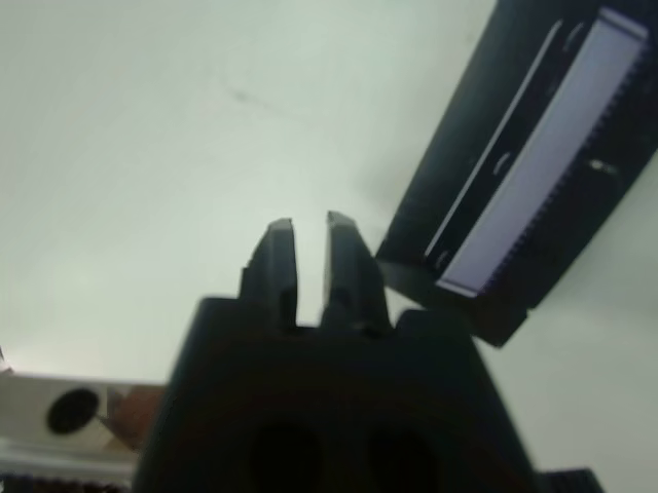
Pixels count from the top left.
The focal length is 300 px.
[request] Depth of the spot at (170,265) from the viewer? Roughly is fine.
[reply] 23 centimeters.
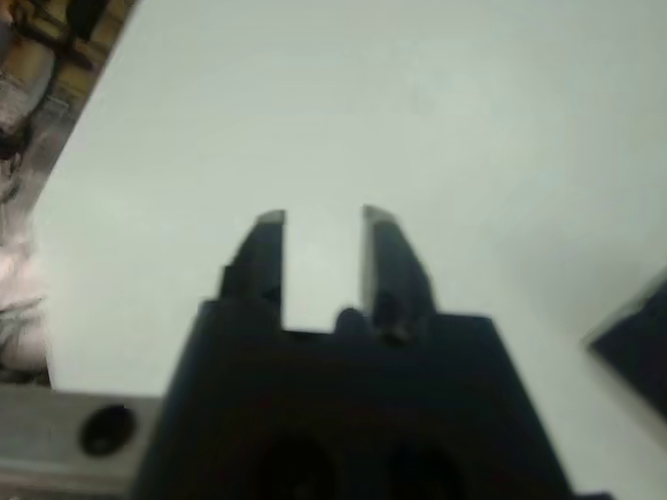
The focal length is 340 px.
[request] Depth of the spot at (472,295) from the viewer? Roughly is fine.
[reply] 18 centimeters.
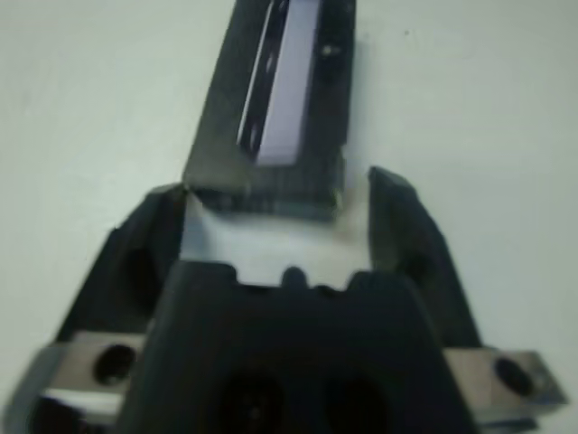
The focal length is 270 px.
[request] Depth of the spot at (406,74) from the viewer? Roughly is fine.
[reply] 14 centimeters.
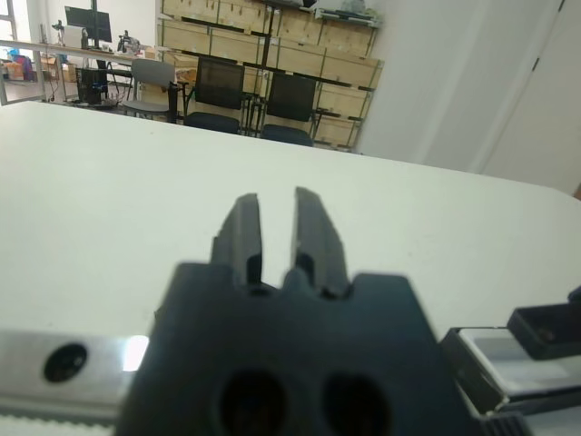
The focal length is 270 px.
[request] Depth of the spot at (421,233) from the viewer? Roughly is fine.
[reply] 34 centimeters.
